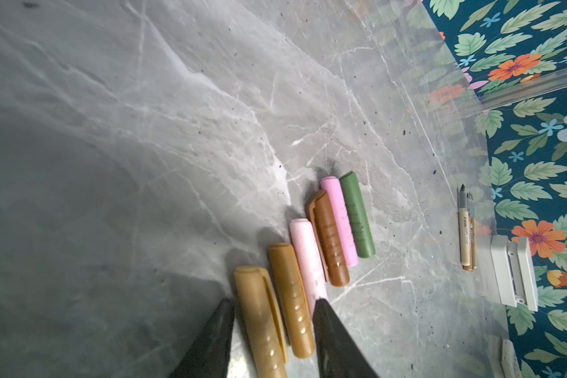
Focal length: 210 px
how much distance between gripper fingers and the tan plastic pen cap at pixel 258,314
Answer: 0.8 cm
